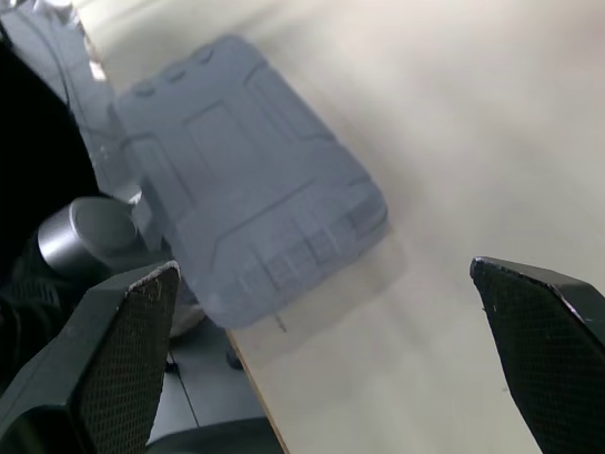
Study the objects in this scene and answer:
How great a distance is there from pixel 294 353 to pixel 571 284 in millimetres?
181

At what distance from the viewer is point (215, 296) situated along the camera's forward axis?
231 millimetres

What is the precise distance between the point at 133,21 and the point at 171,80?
0.571ft

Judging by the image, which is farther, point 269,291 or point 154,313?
point 269,291

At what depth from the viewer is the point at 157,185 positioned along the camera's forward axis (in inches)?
10.50

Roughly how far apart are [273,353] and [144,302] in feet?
0.564

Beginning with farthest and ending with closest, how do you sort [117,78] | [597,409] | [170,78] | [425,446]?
[117,78]
[170,78]
[425,446]
[597,409]

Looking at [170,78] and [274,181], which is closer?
[274,181]

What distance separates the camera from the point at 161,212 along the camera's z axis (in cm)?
25.9

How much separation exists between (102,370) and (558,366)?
72 mm

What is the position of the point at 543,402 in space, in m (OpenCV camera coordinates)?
(0.042, 0.031, 0.077)

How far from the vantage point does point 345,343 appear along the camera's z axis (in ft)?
0.773

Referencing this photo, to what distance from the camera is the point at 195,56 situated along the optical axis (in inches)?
12.47

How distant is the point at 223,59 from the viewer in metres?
0.310

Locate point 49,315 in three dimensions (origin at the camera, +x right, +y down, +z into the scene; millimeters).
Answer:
(-208, 73, 348)

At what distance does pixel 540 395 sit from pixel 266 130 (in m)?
0.219

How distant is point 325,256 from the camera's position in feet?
0.781

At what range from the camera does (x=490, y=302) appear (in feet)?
0.316

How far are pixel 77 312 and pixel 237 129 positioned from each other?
0.715ft

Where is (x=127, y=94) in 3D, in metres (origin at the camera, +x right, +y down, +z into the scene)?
(-0.129, -0.097, 0.317)

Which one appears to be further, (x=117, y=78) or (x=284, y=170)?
(x=117, y=78)

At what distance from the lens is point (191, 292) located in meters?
0.243

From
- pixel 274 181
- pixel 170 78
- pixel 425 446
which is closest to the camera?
pixel 425 446
